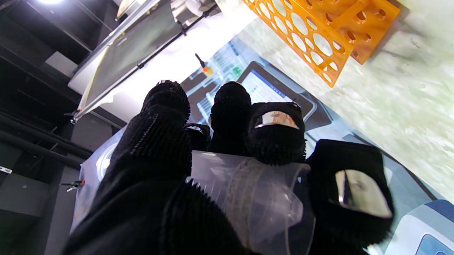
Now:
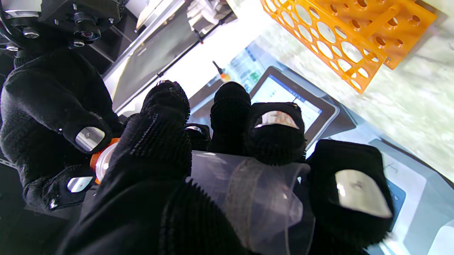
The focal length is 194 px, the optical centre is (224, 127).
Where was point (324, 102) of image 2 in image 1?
[303, 98]
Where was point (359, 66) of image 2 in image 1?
[330, 59]
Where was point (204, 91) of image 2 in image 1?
[186, 84]
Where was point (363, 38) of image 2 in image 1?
[333, 30]
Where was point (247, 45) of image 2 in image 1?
[230, 39]
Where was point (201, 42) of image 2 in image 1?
[184, 34]
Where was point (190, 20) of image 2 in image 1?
[174, 10]
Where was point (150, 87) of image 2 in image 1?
[130, 79]
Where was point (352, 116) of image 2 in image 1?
[328, 112]
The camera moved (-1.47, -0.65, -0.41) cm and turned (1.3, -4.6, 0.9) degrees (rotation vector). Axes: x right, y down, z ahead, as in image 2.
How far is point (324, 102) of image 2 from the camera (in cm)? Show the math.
In image 1: (303, 98)
Lens distortion: small
Without the rotation = (303, 98) rotated by (-1.3, 4.6, -0.9) degrees = (321, 100)
Shift in x = 321 - 324 = -3 px, too small to triangulate
Estimated depth ≈ 72.0 cm
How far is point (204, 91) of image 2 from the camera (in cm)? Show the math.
In image 1: (186, 84)
Lens distortion: small
Without the rotation = (186, 84) rotated by (-1.3, 4.6, -0.9) degrees = (201, 90)
Shift in x = 201 - 204 = -3 px, too small to triangulate
Estimated depth ≈ 113.2 cm
